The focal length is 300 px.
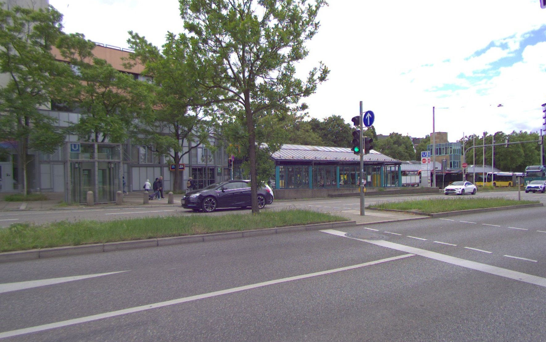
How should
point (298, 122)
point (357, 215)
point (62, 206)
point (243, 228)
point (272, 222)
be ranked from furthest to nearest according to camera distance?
1. point (298, 122)
2. point (62, 206)
3. point (357, 215)
4. point (272, 222)
5. point (243, 228)

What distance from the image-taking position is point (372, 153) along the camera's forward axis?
3390cm

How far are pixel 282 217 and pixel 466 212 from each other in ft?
27.6

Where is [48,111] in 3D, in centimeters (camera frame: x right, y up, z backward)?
(-2080, 527, -2795)

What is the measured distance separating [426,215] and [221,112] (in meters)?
23.5

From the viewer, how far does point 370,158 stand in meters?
31.5

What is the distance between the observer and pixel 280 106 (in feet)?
33.4

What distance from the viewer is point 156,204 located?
1774 cm

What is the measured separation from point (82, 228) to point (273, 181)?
57.5 feet

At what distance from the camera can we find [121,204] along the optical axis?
1695 cm

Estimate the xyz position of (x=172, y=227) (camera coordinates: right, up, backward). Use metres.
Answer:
(-2.34, -1.25, -7.00)

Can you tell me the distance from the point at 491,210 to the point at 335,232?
9.26 meters

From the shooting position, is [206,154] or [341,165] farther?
[206,154]

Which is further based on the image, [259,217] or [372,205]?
[372,205]

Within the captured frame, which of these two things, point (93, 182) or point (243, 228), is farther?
point (93, 182)

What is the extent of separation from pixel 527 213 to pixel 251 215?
11.2 meters

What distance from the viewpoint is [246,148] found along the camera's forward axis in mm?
9140

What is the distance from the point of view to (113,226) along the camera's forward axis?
660 centimetres

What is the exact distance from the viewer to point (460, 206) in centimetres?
1303

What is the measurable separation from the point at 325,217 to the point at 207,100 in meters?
4.67

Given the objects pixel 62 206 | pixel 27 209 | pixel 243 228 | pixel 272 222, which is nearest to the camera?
pixel 243 228

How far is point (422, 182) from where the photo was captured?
37.6m

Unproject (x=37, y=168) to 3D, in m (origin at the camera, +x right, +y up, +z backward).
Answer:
(-21.39, 0.18, -27.34)
